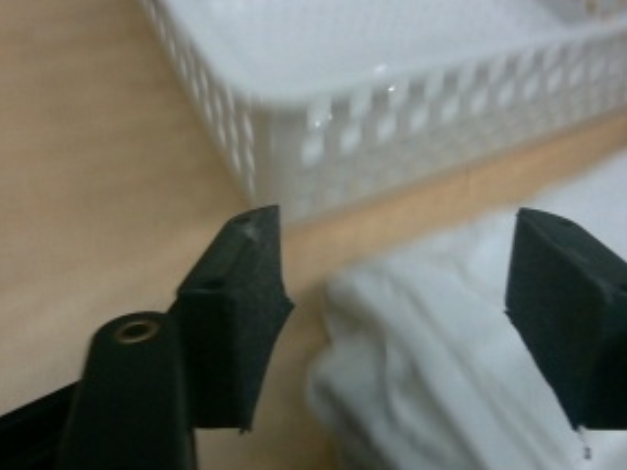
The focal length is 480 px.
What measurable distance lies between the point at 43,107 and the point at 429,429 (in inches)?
8.45

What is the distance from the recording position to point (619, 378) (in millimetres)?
71

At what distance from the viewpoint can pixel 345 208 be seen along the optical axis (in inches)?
8.33

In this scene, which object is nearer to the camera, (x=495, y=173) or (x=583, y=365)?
(x=583, y=365)

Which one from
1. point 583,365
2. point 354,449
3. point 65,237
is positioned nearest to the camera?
point 583,365

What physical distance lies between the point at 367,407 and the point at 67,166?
0.519 ft

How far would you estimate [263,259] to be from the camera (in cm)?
9.1

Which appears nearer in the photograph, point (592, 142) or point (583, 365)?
point (583, 365)

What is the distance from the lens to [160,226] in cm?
19.9

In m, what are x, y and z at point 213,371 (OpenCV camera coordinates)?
(-0.015, 0.021, 0.076)

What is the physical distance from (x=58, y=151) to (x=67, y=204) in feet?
0.097

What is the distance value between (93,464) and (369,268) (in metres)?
0.147

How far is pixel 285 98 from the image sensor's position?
5.74 inches

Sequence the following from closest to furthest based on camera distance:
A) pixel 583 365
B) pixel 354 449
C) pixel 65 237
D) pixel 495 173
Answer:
pixel 583 365 → pixel 354 449 → pixel 65 237 → pixel 495 173

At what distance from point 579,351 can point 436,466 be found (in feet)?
0.311

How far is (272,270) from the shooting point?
0.316 feet

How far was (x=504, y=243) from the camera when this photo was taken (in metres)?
0.203

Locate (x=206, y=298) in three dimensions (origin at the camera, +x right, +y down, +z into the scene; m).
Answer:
(-0.016, 0.010, 0.074)

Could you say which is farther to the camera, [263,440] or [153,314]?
[263,440]

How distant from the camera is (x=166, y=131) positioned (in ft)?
0.744

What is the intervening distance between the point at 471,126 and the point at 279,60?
0.382 ft

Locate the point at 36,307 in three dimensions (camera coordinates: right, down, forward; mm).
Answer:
(-97, 26, 177)

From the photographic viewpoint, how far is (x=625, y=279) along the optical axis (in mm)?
70
